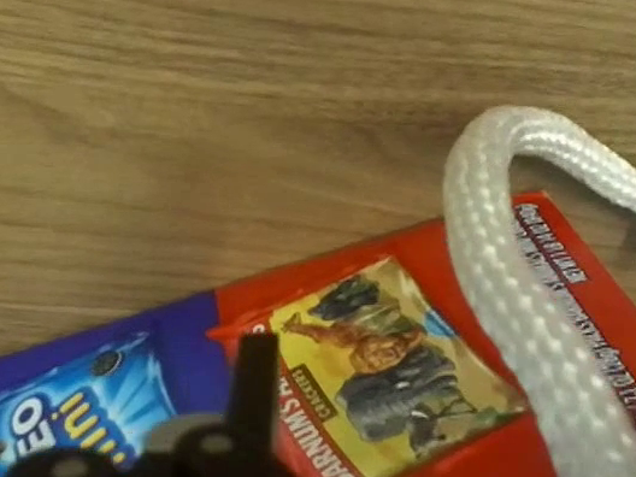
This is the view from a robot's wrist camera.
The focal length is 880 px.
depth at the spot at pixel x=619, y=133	29 cm
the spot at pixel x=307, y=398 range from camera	24 cm
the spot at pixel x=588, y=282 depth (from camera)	26 cm
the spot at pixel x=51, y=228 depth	27 cm
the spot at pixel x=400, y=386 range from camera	24 cm
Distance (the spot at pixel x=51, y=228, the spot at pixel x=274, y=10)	9 cm
